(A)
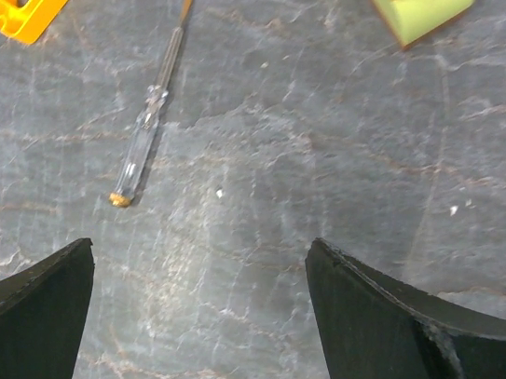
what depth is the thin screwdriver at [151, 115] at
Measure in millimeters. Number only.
234

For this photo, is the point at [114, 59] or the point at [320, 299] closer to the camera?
point at [320, 299]

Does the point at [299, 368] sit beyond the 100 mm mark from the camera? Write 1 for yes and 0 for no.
1

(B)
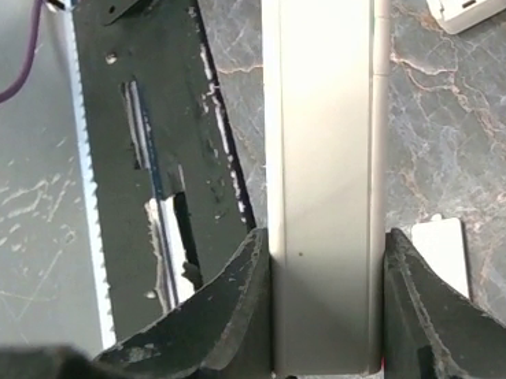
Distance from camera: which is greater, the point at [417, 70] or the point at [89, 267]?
point at [89, 267]

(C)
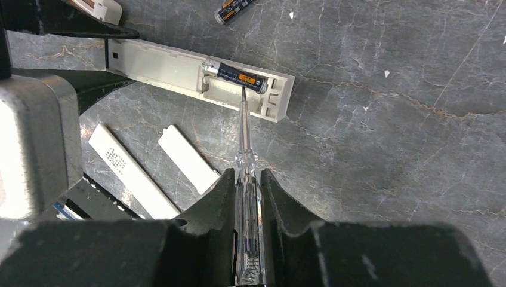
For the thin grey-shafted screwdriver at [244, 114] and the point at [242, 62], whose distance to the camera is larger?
point at [242, 62]

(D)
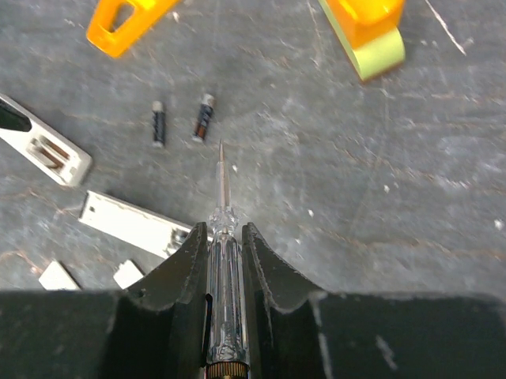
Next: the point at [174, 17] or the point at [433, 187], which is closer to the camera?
point at [433, 187]

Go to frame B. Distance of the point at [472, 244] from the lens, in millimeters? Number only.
255

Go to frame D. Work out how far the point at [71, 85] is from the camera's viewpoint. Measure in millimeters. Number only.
341

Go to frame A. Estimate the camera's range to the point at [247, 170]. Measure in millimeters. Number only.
228

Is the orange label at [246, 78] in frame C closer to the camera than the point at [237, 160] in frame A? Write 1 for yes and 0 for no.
1

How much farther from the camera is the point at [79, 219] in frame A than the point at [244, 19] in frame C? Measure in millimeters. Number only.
67

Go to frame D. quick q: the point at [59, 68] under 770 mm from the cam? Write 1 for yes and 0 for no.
1

